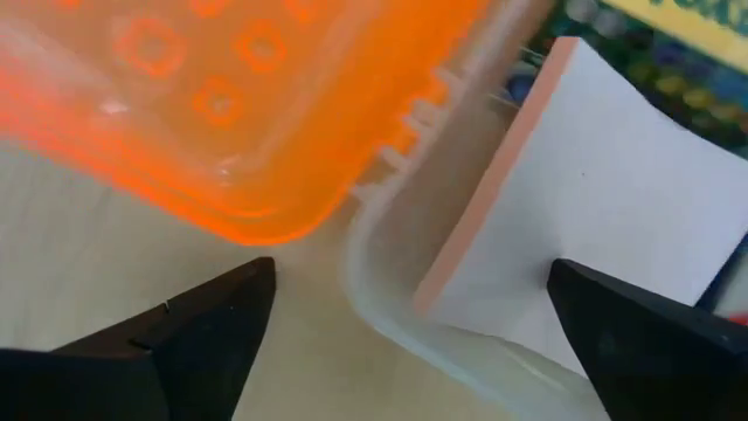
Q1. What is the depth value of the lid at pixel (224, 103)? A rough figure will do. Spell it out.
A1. eleven centimetres

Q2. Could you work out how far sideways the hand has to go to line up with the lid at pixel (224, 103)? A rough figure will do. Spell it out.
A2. left: five centimetres

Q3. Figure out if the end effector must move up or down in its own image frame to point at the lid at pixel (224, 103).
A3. up

